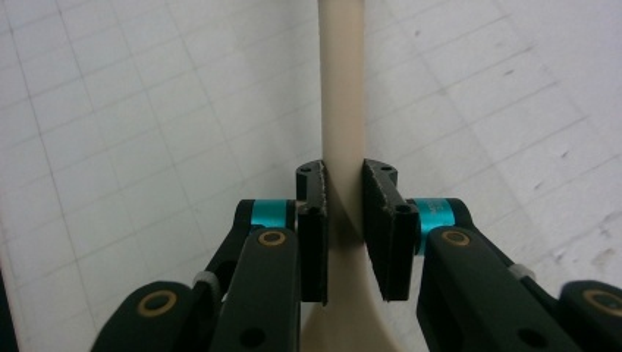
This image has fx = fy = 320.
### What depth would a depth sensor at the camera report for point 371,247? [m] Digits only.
0.086

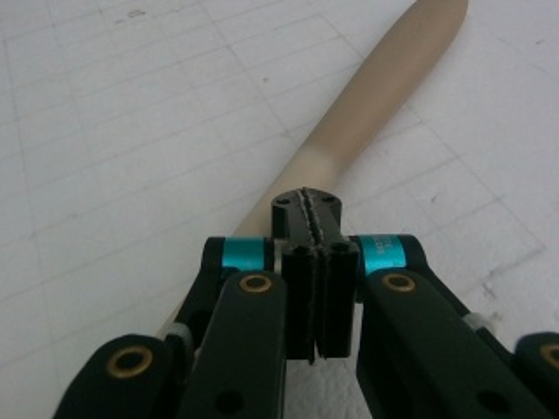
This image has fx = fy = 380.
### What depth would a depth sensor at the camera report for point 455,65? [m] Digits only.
0.158

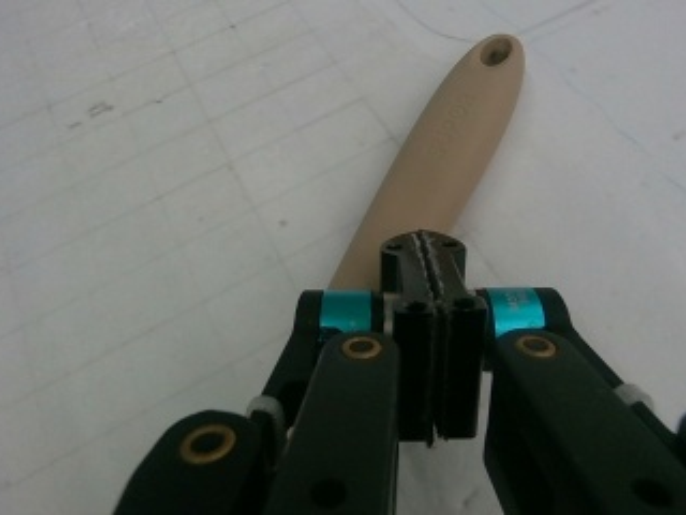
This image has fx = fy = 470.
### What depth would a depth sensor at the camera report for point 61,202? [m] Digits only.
0.149

